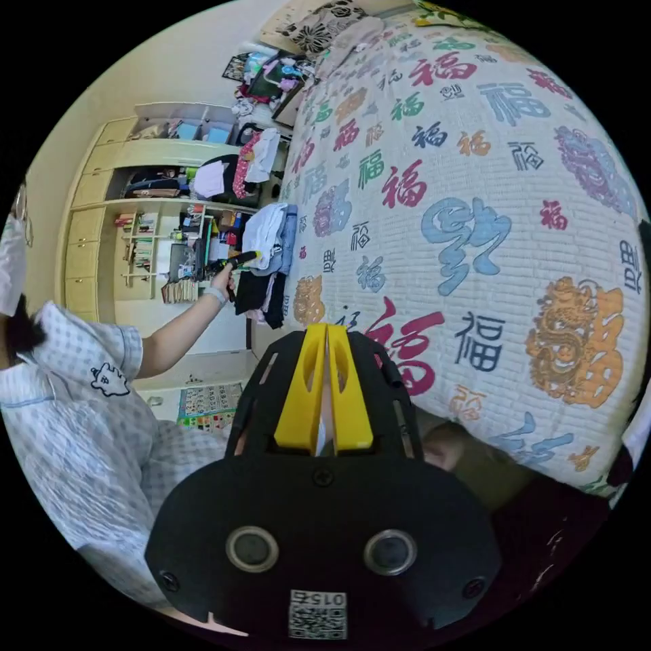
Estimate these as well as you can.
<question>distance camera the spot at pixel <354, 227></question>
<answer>388 millimetres</answer>
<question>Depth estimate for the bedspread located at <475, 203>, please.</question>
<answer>181 millimetres</answer>
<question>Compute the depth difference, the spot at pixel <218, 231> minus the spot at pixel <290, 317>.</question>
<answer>1297 millimetres</answer>
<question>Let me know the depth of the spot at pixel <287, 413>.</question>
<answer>67 millimetres</answer>
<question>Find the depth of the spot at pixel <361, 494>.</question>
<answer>40 millimetres</answer>
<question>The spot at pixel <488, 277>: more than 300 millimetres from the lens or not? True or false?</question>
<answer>false</answer>
